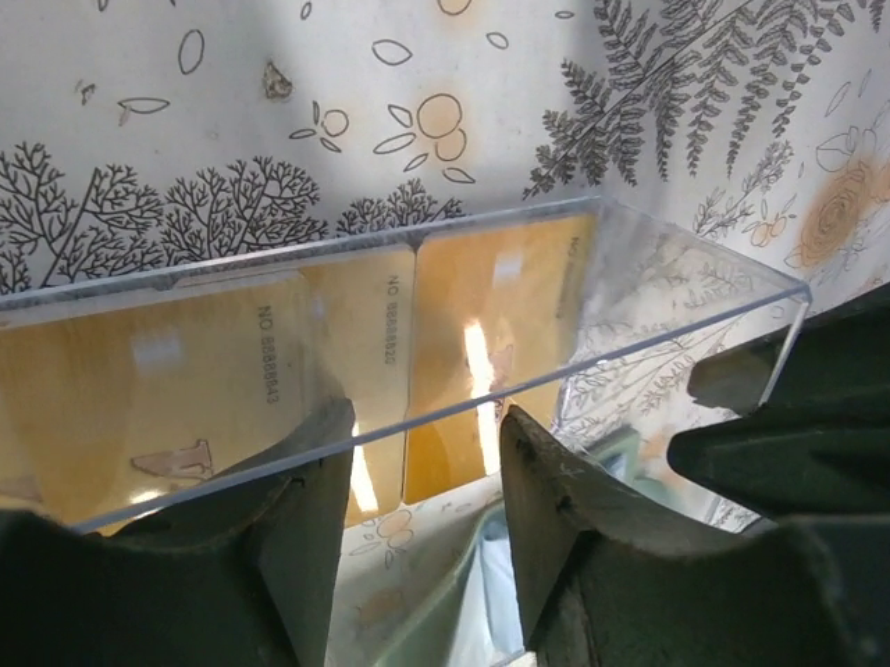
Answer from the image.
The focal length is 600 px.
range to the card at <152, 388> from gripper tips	2.4 inches
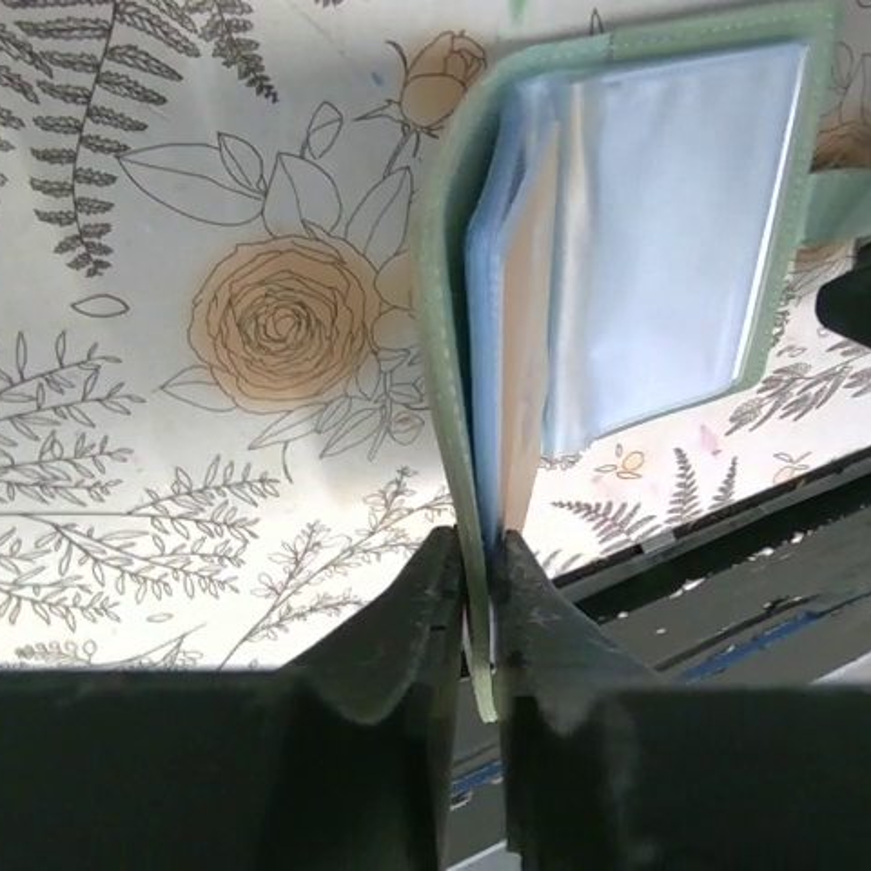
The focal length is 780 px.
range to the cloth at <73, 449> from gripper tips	3.3 inches
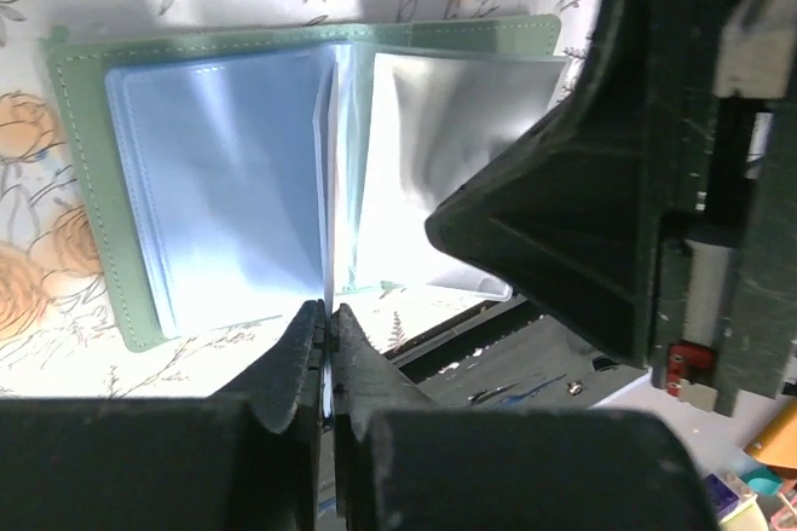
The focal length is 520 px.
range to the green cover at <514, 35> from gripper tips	4.7 inches
